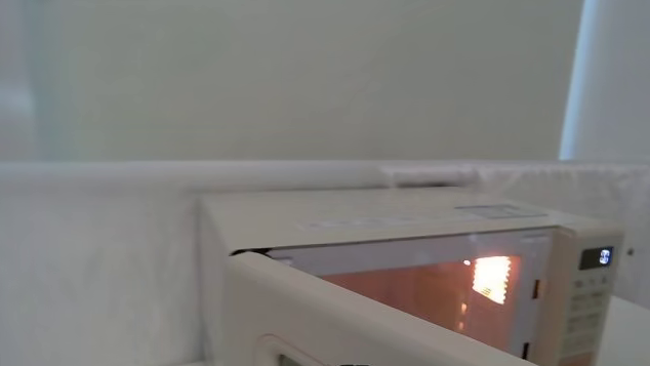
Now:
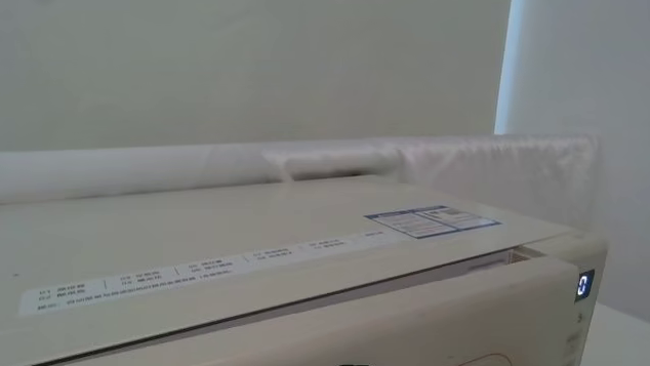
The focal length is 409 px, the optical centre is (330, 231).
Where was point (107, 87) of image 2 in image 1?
[275, 121]
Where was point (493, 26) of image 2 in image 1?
[559, 68]
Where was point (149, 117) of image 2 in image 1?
[298, 141]
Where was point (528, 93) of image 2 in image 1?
[591, 124]
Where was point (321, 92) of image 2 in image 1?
[414, 124]
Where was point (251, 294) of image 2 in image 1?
[405, 232]
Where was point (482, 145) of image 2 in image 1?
[544, 167]
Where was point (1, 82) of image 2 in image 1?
[219, 119]
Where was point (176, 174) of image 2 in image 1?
[322, 179]
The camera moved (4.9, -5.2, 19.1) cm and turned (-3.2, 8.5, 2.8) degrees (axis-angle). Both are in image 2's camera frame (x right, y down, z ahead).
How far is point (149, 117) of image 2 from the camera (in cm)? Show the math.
In image 1: (298, 141)
Lens distortion: small
Without the rotation = (298, 141) rotated by (3.2, -8.5, -2.8) degrees = (230, 117)
Disparity in x = 230 - 149 = 81 px
Pixels from centre = 230 - 330 = -100 px
Depth = (focal length * move right - pixels from centre * move ahead) / disparity = (409 * 4.9 - (-100) * 19.1) / 81 = (2004.1 - (-1910)) / 81 = 3914.1 / 81 = 48.3 cm
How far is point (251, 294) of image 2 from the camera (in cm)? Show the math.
In image 1: (405, 232)
Lens distortion: small
Without the rotation = (405, 232) rotated by (3.2, -8.5, -2.8) degrees = (343, 207)
Disparity in x = 343 - 251 = 92 px
Pixels from centre = 343 - 330 = 13 px
Depth = (focal length * move right - pixels from centre * move ahead) / disparity = (409 * 4.9 - 13 * 19.1) / 92 = (2004.1 - 248.3) / 92 = 1755.8 / 92 = 19.1 cm
